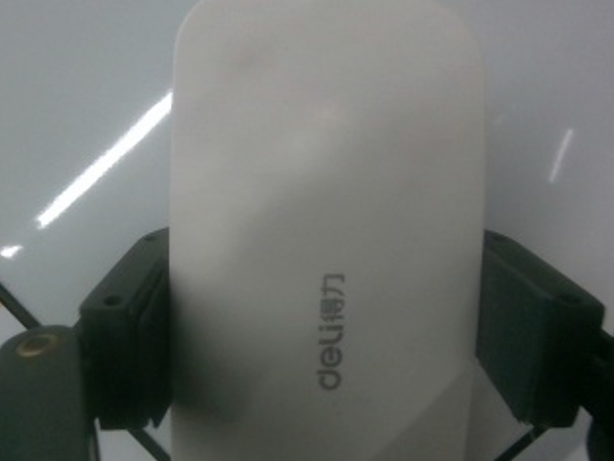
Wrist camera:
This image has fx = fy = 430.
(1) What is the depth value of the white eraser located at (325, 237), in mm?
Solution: 80 mm.
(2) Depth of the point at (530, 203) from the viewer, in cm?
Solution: 11.7 cm.
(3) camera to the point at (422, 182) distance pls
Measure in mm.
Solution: 81 mm.
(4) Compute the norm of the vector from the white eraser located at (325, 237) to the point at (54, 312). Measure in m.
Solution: 0.072 m.
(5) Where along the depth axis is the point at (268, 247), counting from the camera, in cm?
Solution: 8.0 cm.
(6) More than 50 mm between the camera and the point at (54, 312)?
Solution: Yes.
